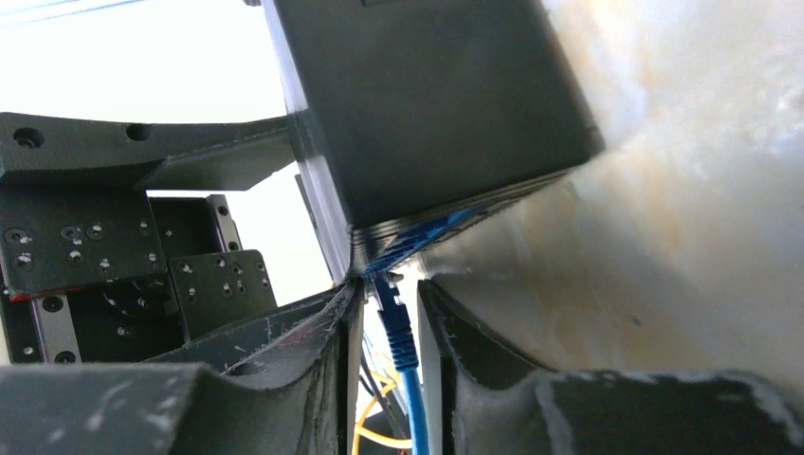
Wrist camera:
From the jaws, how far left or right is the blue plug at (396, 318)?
0.002 m right
